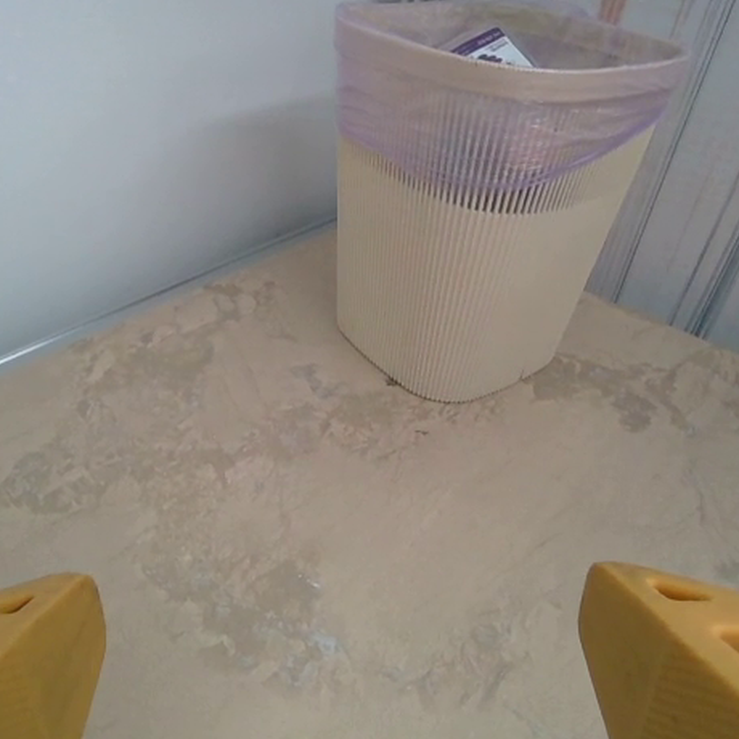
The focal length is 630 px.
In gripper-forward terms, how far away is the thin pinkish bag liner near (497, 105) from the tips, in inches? 14.6 in
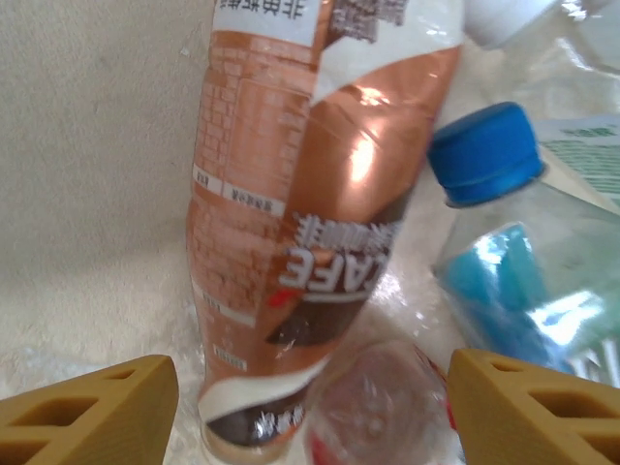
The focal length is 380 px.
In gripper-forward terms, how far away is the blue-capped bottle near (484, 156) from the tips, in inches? 1.4 in
